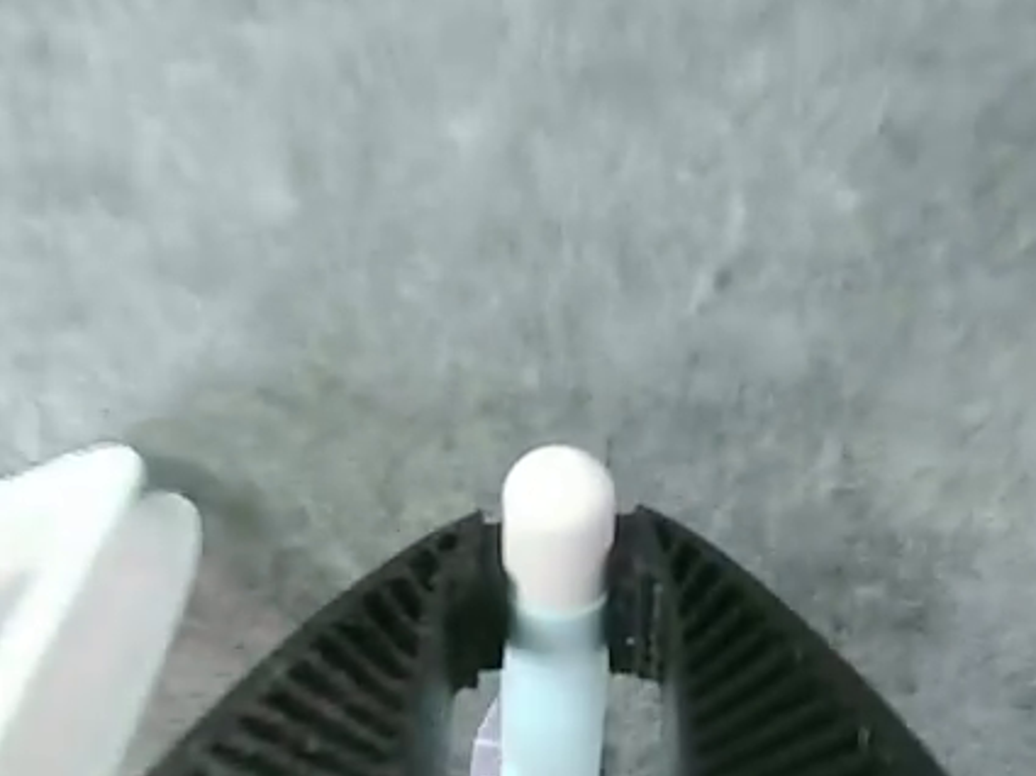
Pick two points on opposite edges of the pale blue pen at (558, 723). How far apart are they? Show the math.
Physical span ≈ 1.3 cm
Edge pixels: (500, 723), (602, 724)
Span in the image = √((602 - 500)² + (724 - 723)²) = 102 px
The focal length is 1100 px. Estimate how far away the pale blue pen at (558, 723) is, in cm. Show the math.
Depth = focal length · physical span / span in the image = 1100 · 1.3 / 102 = 14.0 cm
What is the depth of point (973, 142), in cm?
16.9
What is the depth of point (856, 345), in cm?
17.9
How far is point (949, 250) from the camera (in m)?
0.17
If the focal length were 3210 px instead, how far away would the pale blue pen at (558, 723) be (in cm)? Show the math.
Depth = focal length · physical span / span in the image = 3210 · 1.3 / 102 = 40.9 cm
